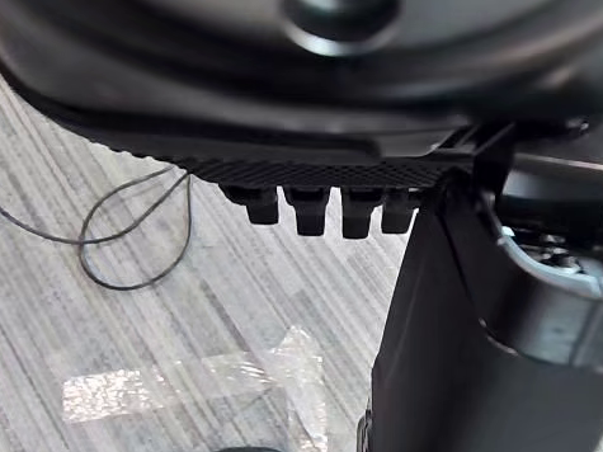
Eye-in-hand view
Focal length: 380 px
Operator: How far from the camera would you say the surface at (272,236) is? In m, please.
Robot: 0.662 m
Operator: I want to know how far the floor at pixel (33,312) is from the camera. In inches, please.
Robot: 24.0 in
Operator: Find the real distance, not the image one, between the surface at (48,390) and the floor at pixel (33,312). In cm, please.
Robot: 11.9 cm
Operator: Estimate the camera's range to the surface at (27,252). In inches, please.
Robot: 25.2 in
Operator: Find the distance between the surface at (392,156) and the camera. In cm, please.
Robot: 5.7 cm
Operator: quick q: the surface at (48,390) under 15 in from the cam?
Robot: no
